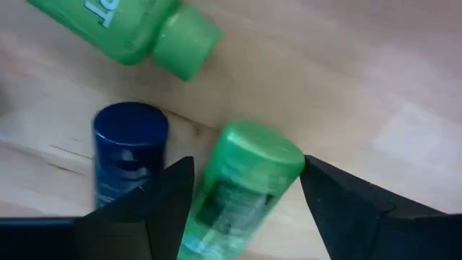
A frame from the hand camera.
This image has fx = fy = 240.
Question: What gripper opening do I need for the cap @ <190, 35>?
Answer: 1.6 cm.

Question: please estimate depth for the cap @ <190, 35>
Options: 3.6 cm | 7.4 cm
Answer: 7.4 cm

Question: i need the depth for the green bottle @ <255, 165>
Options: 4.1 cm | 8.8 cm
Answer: 8.8 cm

